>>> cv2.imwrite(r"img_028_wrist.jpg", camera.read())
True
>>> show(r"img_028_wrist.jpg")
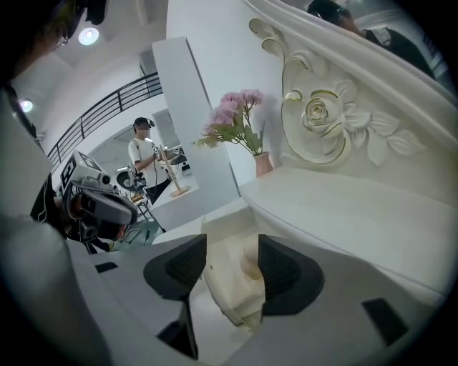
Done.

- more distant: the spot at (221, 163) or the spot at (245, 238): the spot at (221, 163)
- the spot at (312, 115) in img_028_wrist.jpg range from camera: 11.6 cm
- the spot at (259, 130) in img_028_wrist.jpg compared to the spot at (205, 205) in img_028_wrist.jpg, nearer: the spot at (259, 130) in img_028_wrist.jpg
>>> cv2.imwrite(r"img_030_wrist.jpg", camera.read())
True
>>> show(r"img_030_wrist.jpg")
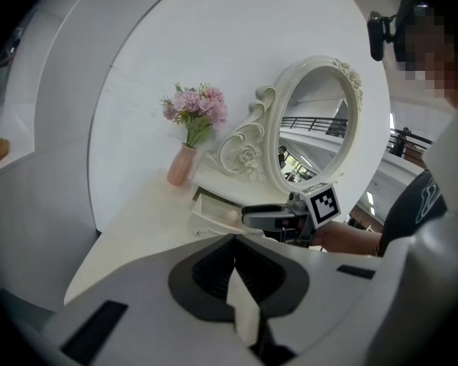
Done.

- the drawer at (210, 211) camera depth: 31.3 cm
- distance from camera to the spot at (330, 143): 290.6 cm
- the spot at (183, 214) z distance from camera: 27.5 cm
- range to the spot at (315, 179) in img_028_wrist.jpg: 14.8 cm
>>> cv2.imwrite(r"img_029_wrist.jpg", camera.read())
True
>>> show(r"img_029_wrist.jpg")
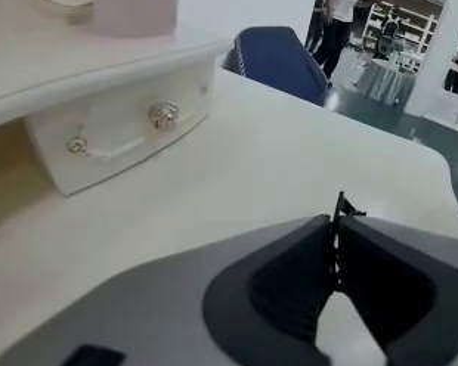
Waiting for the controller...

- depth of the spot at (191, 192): 19.1 cm
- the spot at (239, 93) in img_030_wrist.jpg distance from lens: 31.1 cm
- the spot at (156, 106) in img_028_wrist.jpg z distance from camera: 208.7 cm
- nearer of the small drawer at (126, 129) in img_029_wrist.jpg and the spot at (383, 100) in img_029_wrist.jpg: the small drawer at (126, 129) in img_029_wrist.jpg
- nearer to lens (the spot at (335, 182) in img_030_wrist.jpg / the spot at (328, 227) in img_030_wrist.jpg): the spot at (328, 227) in img_030_wrist.jpg
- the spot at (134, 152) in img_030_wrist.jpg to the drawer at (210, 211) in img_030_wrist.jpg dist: 35.0 cm
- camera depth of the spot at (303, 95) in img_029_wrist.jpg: 60.8 cm
